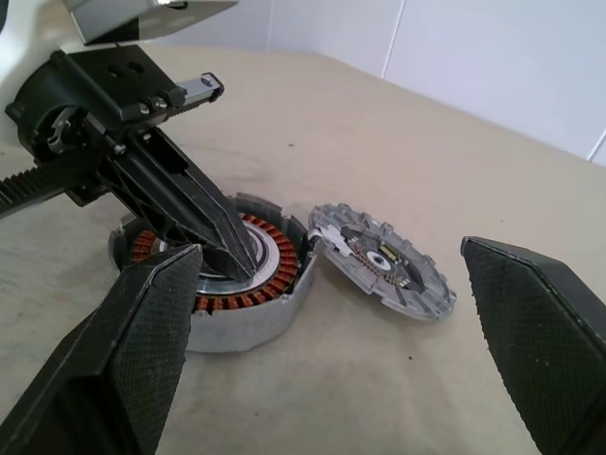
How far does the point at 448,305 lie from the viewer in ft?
0.65

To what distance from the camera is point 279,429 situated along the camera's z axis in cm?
14.1

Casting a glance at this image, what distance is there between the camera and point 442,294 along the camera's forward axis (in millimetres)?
206

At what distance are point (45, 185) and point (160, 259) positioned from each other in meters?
0.07

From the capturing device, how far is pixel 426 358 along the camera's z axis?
7.20 inches

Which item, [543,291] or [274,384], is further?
[274,384]

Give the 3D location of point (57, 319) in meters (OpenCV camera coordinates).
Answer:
(-0.108, 0.041, 0.166)

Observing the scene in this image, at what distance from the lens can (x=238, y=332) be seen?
0.15 metres

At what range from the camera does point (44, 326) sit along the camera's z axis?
0.533ft

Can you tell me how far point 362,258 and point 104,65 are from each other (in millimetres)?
142

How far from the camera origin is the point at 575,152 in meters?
0.53

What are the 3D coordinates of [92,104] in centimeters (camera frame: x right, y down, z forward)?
(-6.9, -4.1, 12.5)

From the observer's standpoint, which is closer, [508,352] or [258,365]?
[508,352]

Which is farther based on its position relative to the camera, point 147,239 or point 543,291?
point 147,239

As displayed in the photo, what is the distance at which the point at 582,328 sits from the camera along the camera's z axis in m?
0.06

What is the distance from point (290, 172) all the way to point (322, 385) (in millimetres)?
199

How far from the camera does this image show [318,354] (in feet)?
0.56

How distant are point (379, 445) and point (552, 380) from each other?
9.4 centimetres

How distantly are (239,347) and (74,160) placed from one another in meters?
0.10

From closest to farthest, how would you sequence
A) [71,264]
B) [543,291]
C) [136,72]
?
[543,291]
[136,72]
[71,264]

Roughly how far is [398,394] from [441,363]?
32 millimetres

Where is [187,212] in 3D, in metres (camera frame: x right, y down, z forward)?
(-0.045, -0.006, 0.150)

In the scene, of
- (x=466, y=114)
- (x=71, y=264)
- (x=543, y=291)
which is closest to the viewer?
(x=543, y=291)
